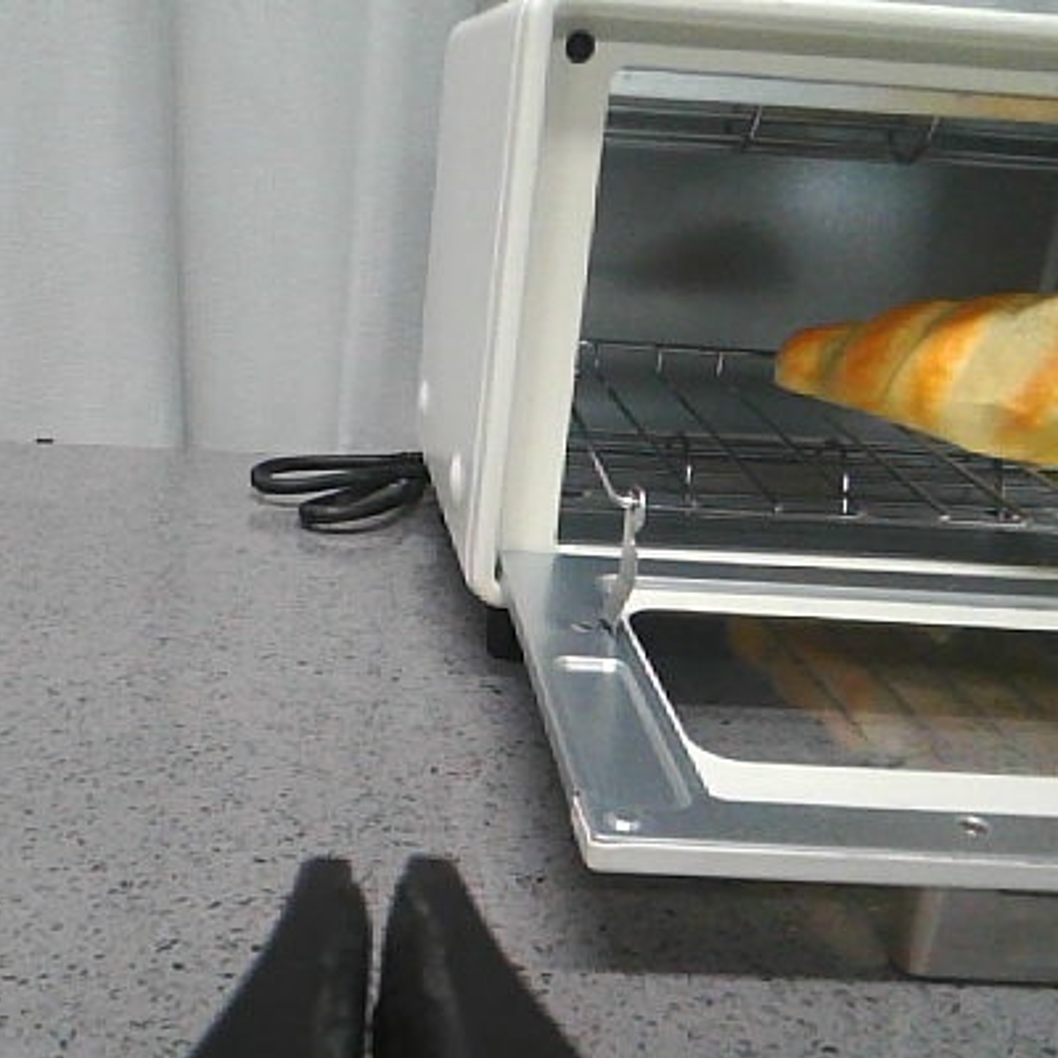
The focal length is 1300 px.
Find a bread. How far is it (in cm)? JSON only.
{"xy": [1054, 382], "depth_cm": 39.3}
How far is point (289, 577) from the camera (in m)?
0.495
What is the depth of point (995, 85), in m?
0.366
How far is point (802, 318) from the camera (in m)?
0.609
